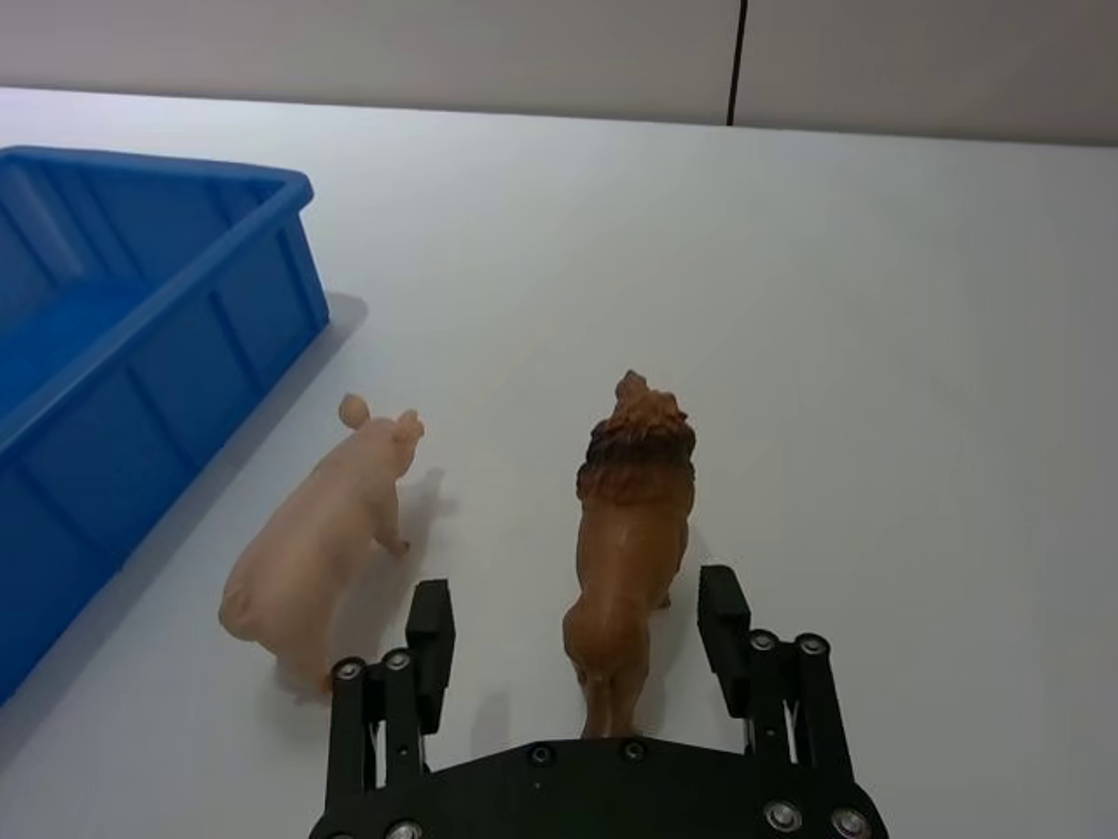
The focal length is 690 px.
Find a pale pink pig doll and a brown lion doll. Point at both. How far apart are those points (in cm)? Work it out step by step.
Pale pink pig doll: pixel (292, 572), depth: about 18.5 cm
Brown lion doll: pixel (638, 472), depth: about 18.1 cm
Gap in the image plane: about 9.7 cm
Depth gap = 18.5 - 18.1 = 0.4 cm
Distance = sqrt(gap in the image plane^2 + depth gap^2) = sqrt(9.7^2 + 0.4^2) = 9.7 cm
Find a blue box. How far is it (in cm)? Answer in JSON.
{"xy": [158, 392], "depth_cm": 24.4}
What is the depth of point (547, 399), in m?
0.301
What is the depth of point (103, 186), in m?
0.332
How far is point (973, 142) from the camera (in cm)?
45.0
